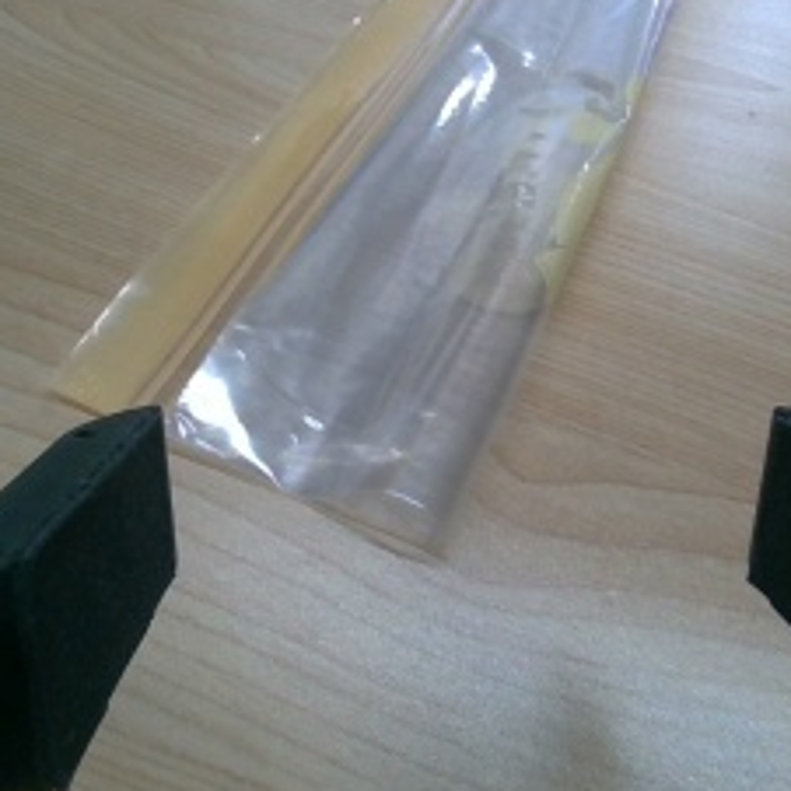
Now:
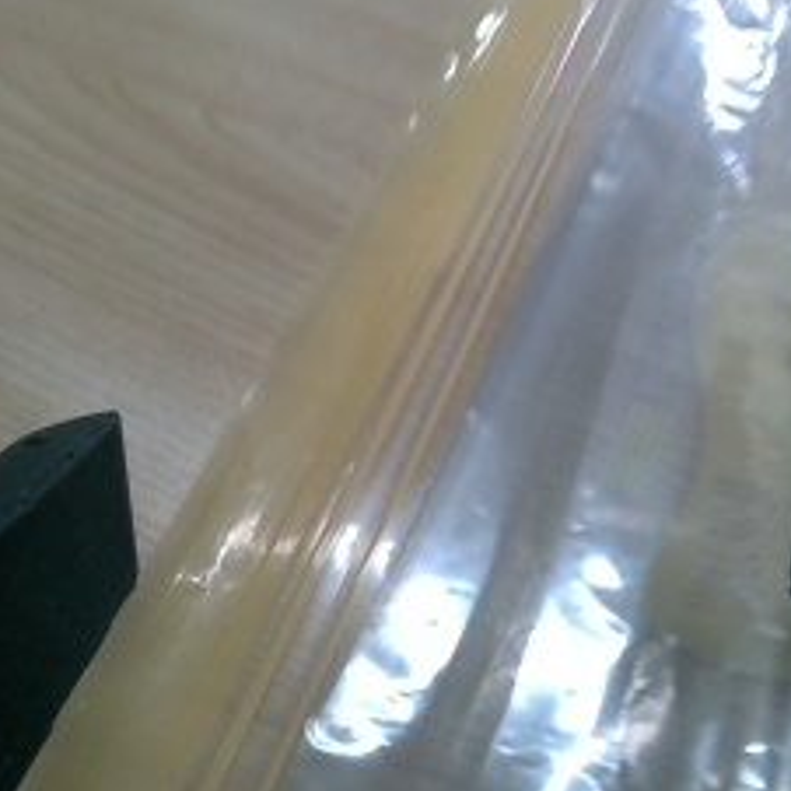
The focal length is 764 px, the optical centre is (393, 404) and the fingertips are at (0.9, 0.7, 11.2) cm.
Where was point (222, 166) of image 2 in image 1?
[214, 75]
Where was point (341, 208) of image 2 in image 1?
[286, 95]
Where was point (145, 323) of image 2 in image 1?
[161, 152]
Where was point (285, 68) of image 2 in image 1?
[257, 23]
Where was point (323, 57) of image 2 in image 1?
[282, 16]
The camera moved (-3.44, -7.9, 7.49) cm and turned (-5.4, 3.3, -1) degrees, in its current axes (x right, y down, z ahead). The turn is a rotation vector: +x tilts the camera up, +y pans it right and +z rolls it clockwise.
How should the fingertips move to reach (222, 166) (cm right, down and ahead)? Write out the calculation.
Same point in image 1: (214, 75)
Lens distortion: small
Without the rotation = (214, 75) rotated by (5.4, -3.3, 1) degrees = (164, -24)
Shift in y = -24 - 166 = -190 px
Pixels from centre = -24 - 404 = -428 px
Depth = (focal length * move down - pixels from centre * move ahead) / shift = (764 * (-7.9) - (-428) * 7.49) / (-190) = (-6035.6 - (-3205.72)) / (-190) = -2829.88 / (-190) = 14.9 cm
Right of the camera = (x - centre x) * depth / focal length = (222 - 393) * 14.9 / 764 = -3.3 cm
Down from the camera = (y - centre y) * depth / focal length = (166 - 404) * 14.9 / 764 = -4.6 cm
From the fingertips = (right, down, depth) - fingertips = (-3.3, -4.6, 14.9) - (0.9, 0.7, 11.2) = (-4.2, -5.3, 3.7) cm
Between the fingers? no
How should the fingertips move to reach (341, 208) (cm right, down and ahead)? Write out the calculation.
Same point in image 1: (286, 95)
Lens distortion: small
Without the rotation = (286, 95) rotated by (5.4, -3.3, 1) degrees = (241, 2)
Shift in y = 2 - 208 = -206 px
Pixels from centre = 2 - 404 = -402 px
Depth = (focal length * move down - pixels from centre * move ahead) / shift = (764 * (-7.9) - (-402) * 7.49) / (-206) = (-6035.6 - (-3010.98)) / (-206) = -3024.62 / (-206) = 14.7 cm
Right of the camera = (x - centre x) * depth / focal length = (341 - 393) * 14.7 / 764 = -1.0 cm
Down from the camera = (y - centre y) * depth / focal length = (208 - 404) * 14.7 / 764 = -3.8 cm
From the fingertips = (right, down, depth) - fingertips = (-1.0, -3.8, 14.7) - (0.9, 0.7, 11.2) = (-1.9, -4.5, 3.5) cm
Between the fingers? no
